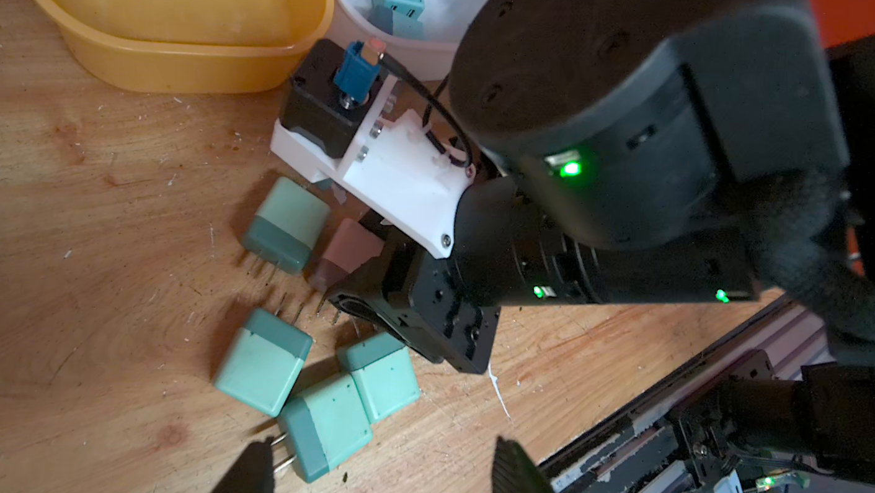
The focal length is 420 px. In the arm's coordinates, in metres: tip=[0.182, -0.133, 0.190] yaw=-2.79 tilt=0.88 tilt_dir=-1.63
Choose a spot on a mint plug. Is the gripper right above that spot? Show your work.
Mint plug: at (324, 423)
Where the gripper would land: (256, 407)
Error right in the picture ≈ 0.037 m
Error up in the picture ≈ -0.008 m
Picture right, in the arm's axes = (cos(yaw), sin(yaw)) = (cos(-2.79), sin(-2.79)) = (-0.939, -0.344)
Picture up, in the arm's axes = (-sin(yaw), cos(yaw)) = (0.344, -0.939)
Move = error right · picture right + error up · picture up = 0.037 · (-0.939, -0.344) + (-0.008) · (0.344, -0.939) = (-0.037, -0.005) m
Target = tip + move = (0.182, -0.133) + (-0.037, -0.005) = (0.145, -0.138) m
Distance to move = √((-0.037)² + (-0.005)²) = 0.037 m
Lined up (within 0.02 m)? 0.037 ≥ 0.02, so no
